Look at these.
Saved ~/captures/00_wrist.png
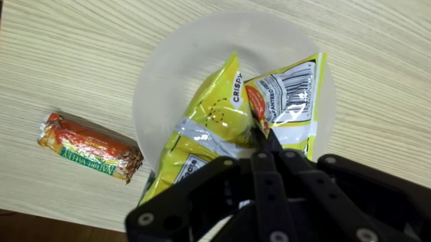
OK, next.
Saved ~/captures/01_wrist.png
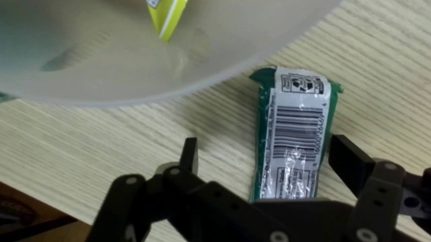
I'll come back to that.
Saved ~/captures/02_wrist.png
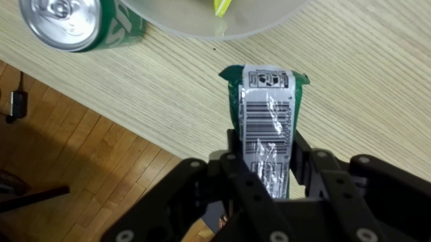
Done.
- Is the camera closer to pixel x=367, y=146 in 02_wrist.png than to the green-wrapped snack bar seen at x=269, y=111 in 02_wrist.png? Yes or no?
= no
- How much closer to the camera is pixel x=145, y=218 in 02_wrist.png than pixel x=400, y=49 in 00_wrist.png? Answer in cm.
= 24
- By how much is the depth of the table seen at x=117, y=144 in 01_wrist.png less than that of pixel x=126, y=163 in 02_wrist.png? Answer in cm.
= 96
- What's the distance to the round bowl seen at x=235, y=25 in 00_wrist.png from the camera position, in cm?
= 29
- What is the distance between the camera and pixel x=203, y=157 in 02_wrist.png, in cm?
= 31
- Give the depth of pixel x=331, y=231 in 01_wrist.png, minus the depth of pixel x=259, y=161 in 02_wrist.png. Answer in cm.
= -7
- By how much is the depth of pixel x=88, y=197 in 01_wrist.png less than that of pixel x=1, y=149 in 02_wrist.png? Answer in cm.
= 91
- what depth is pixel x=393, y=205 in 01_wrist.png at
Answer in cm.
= 8
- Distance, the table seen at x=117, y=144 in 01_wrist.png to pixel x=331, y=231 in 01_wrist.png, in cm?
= 15
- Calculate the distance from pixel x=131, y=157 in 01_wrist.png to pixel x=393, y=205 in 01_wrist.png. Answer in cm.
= 16
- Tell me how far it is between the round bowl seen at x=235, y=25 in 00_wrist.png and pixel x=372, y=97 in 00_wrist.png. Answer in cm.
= 22
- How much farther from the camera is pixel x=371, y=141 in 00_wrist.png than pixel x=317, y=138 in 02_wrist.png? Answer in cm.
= 6
